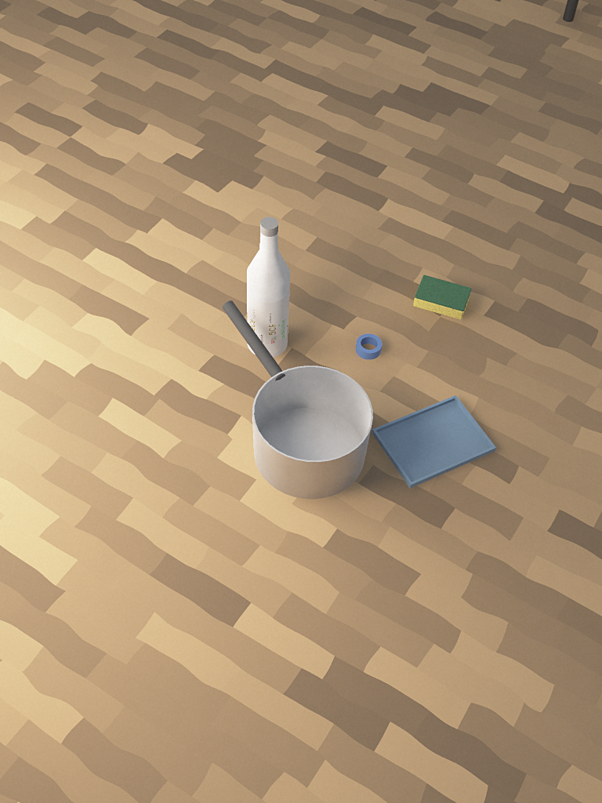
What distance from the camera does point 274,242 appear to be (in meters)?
1.680

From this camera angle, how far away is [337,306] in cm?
196.3

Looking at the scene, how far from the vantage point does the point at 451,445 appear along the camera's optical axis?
1.765 m

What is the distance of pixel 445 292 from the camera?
1955mm

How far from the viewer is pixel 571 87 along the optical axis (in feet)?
8.000

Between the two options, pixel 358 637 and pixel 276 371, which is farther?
pixel 276 371

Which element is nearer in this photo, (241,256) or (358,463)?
(358,463)

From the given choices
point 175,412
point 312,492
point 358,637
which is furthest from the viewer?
point 175,412

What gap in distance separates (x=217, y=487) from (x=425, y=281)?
60.8 cm

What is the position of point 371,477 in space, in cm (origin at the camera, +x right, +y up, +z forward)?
(12.0, -13.0, 172.0)

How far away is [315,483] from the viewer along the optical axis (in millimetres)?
1648

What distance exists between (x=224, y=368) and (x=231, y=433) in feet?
0.485

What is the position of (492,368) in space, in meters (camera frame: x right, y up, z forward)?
(0.360, 0.063, 1.881)

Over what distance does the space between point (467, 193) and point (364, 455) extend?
0.775 m

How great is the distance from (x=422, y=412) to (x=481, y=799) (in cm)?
67.1

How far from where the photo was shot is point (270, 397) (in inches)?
68.12

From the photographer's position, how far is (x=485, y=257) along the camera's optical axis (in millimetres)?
2063
